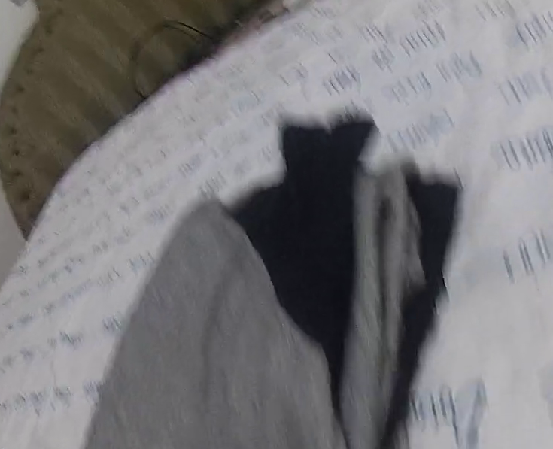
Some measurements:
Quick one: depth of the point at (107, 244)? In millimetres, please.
Its depth is about 612 mm.
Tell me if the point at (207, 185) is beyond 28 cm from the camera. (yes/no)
Yes
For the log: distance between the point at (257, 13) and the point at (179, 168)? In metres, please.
Around 0.721 m, point to point.
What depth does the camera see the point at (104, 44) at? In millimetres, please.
Estimated at 1124 mm.
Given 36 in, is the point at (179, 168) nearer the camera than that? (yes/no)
Yes
